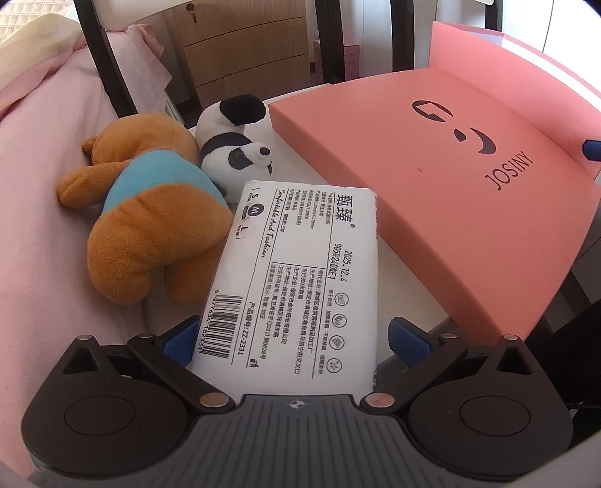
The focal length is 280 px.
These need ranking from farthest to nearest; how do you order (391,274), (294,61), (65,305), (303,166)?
(294,61) > (303,166) > (391,274) > (65,305)

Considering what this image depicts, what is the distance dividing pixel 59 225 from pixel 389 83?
38.4cm

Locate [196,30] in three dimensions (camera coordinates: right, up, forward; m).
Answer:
(-0.277, 0.607, 0.561)

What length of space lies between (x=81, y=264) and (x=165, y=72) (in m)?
0.792

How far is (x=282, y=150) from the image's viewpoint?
11.53 inches

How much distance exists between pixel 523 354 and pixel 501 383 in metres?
0.022

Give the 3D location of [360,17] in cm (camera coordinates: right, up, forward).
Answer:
(24.7, 90.4, 78.8)

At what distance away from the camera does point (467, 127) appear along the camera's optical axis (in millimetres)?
246

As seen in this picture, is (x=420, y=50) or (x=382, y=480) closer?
(x=382, y=480)

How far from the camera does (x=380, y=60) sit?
0.856m

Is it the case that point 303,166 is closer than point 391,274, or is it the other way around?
point 391,274

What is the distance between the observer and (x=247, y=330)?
0.121 meters

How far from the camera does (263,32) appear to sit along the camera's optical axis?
2.151 ft

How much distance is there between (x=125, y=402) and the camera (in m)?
0.051

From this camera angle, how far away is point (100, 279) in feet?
0.378

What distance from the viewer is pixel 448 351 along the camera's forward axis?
79mm

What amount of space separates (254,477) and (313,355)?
3.12 inches

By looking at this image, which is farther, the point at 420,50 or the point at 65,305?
the point at 420,50

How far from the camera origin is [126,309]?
15.8cm

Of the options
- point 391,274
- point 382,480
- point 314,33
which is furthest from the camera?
point 314,33

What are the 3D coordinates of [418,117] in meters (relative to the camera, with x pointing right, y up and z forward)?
(0.130, 0.143, 0.257)

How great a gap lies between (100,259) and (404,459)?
0.144 metres

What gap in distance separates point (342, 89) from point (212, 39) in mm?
588
